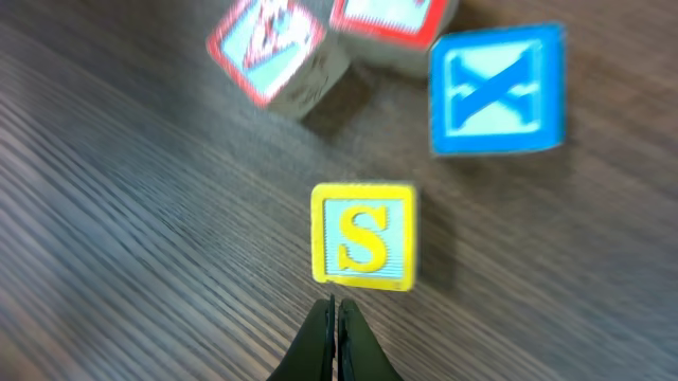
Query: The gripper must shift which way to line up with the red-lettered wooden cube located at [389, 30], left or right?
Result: right
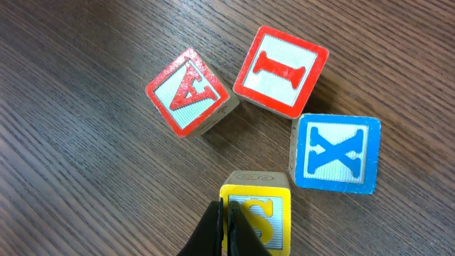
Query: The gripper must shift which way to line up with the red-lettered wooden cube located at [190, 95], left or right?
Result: left
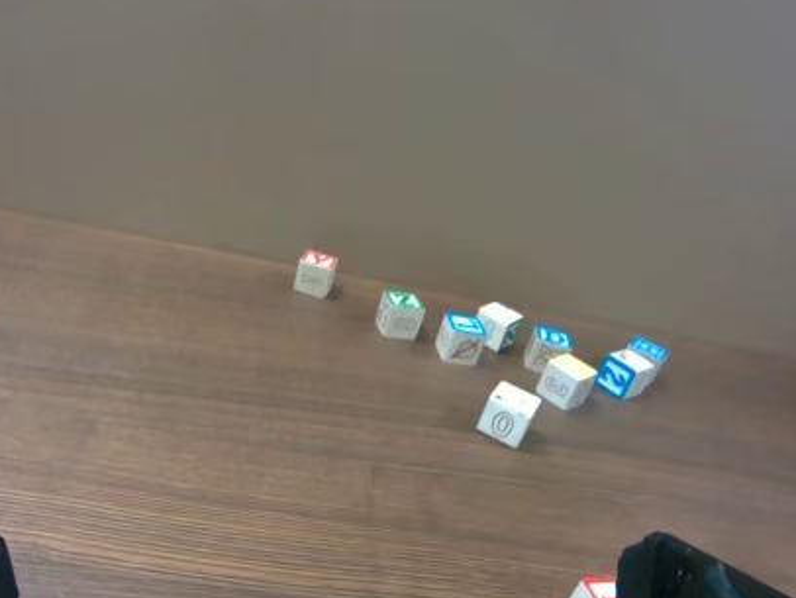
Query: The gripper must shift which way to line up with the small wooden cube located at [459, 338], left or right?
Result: right
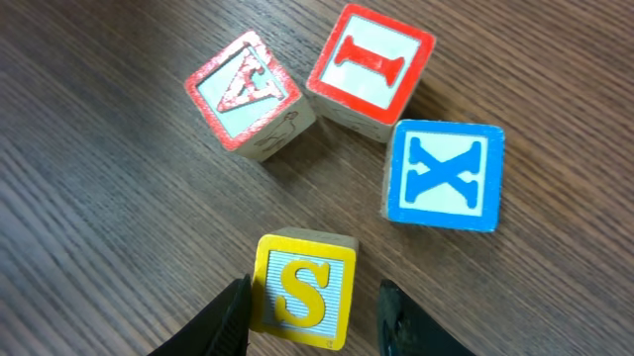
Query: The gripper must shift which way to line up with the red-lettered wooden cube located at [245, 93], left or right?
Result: left
